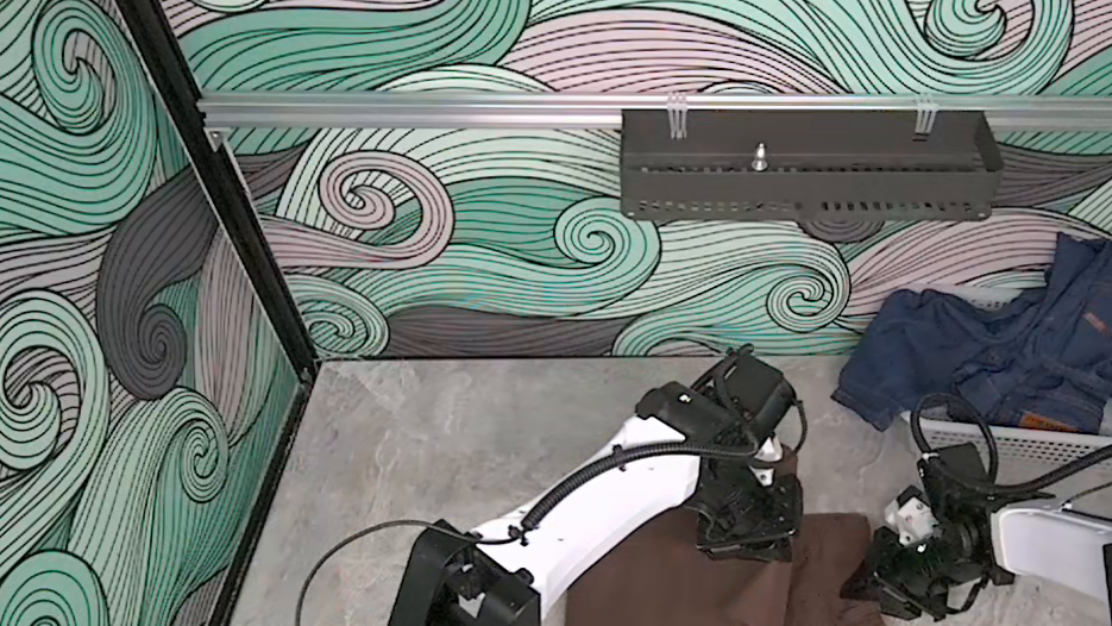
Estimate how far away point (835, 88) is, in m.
0.984
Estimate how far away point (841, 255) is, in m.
1.177
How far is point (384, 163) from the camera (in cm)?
105.0
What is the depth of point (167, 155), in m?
0.969
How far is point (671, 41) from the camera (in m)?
0.922
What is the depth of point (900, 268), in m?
1.196
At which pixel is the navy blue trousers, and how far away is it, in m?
(1097, 302), 1.142 m
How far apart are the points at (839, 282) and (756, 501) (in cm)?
52.7
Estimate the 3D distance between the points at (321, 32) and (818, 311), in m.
0.712
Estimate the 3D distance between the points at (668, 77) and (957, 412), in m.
0.572
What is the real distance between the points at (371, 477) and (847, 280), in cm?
69.2
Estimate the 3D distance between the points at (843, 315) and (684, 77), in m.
0.423
